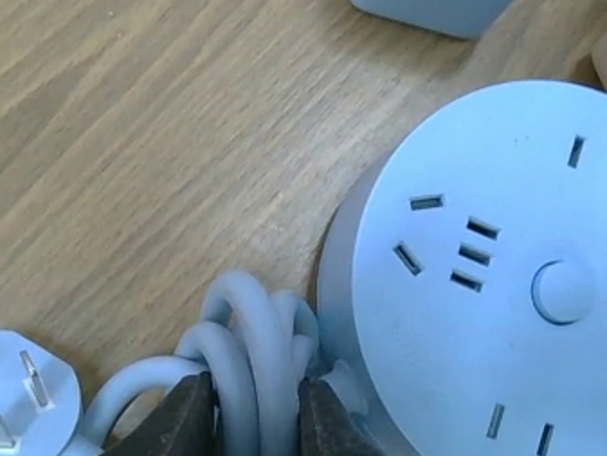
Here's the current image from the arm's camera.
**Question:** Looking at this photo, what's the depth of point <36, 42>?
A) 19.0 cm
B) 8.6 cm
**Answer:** A) 19.0 cm

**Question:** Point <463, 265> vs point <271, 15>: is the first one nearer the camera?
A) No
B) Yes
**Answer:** B) Yes

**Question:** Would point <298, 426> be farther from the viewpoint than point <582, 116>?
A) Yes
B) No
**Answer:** B) No

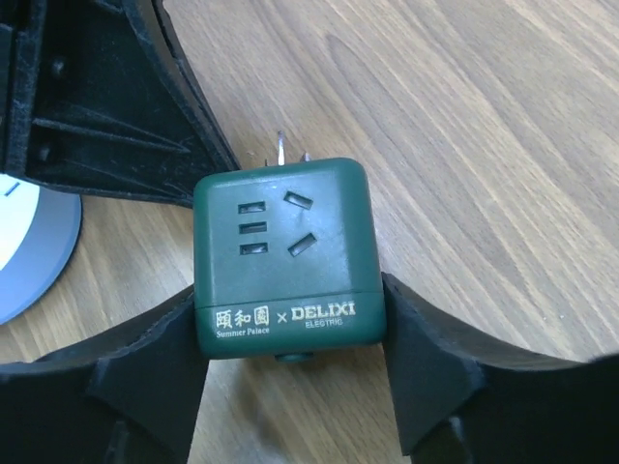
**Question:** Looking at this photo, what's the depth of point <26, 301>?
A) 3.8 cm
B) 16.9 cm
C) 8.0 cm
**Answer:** B) 16.9 cm

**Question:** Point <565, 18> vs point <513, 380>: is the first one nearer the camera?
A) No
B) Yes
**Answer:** A) No

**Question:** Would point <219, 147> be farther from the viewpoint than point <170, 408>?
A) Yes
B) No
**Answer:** A) Yes

